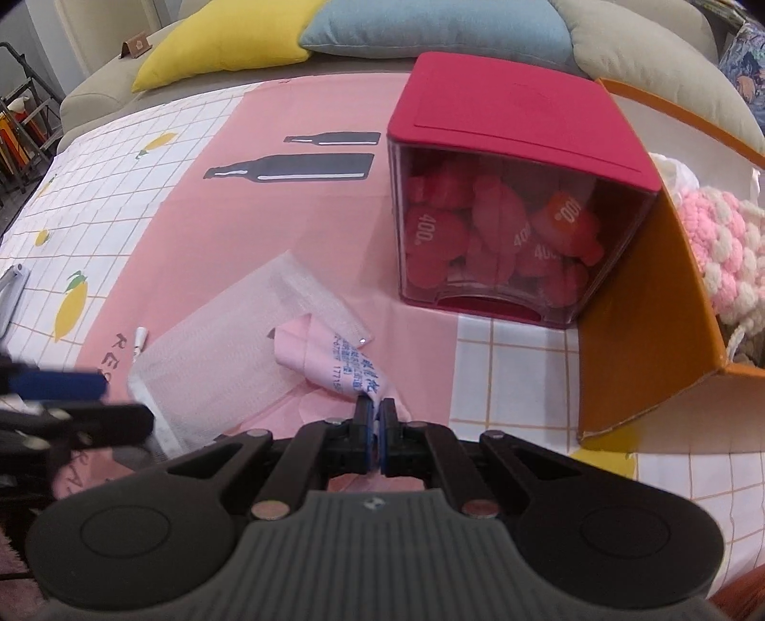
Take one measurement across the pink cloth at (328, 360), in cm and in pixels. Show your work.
Actual size ≈ 2.4 cm
Endpoints: (315, 384), (343, 337)
Apparent size = sqrt((343 - 315)^2 + (384 - 337)^2) = 55 px
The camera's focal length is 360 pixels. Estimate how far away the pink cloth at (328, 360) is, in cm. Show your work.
Distance from the camera = focal length * actual size / apparent size = 360 * 2.4 / 55 = 15.7 cm
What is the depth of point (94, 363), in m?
0.219
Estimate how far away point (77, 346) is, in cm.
22.9
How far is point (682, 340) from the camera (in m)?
0.091
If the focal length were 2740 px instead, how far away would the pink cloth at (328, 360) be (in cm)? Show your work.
Distance from the camera = focal length * actual size / apparent size = 2740 * 2.4 / 55 = 119.6 cm
